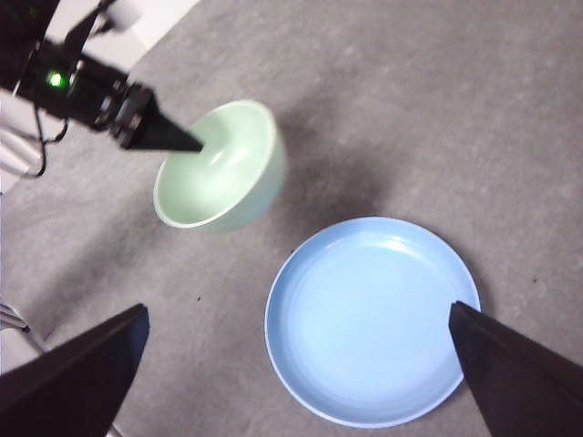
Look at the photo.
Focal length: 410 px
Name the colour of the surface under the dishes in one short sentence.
The surface is grey.

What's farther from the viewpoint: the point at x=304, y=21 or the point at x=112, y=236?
the point at x=304, y=21

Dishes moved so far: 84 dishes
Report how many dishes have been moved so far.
84 dishes

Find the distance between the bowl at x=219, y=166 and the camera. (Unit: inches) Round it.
17 inches

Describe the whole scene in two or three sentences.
A robot gripper holds a pale green bowl by its rim, tilted above a grey surface. A round, light blue plate lies on the surface nearby. Two dark, blurry fingers of the camera's own gripper show at the lower edges of the view.

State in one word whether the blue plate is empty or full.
Empty

